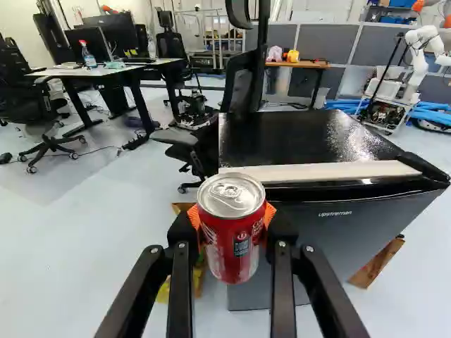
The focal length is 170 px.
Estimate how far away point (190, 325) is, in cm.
8.0
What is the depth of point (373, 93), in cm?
216.0
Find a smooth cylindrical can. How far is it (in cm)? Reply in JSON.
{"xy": [232, 246], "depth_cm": 14.0}
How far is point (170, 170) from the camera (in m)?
1.67
